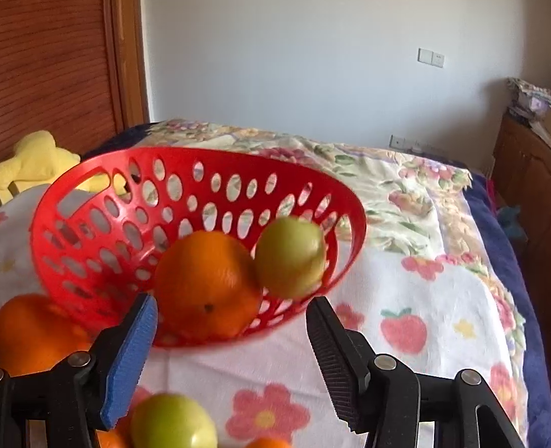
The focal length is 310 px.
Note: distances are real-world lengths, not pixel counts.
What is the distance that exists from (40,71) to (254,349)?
1.011 metres

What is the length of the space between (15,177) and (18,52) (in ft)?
1.446

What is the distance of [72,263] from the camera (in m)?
0.203

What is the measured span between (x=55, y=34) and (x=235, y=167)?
3.053 feet

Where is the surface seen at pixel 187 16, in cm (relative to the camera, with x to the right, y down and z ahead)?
(-53.4, -138.1, 166.5)

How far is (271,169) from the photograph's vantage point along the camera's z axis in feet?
0.994

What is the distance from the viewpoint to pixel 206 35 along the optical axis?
5.680 feet

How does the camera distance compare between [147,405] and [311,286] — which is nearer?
[147,405]

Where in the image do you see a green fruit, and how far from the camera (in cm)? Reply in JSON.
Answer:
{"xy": [290, 256], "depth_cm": 19.0}

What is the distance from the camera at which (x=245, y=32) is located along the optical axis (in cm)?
167.5

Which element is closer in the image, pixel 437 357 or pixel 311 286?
pixel 311 286

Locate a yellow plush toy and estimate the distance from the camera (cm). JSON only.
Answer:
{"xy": [8, 182], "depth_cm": 48.6}

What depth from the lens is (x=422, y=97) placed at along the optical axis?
1.668 meters

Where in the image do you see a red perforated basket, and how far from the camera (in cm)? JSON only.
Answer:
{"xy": [88, 238], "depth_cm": 23.2}

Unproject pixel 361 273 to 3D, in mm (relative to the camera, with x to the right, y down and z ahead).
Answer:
(87, 50, 304)

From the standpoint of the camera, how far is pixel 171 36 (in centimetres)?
176.7

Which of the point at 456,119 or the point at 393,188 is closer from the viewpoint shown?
the point at 393,188

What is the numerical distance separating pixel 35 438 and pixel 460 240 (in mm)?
993

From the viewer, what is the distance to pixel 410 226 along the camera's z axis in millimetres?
847

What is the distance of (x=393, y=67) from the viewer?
5.284ft
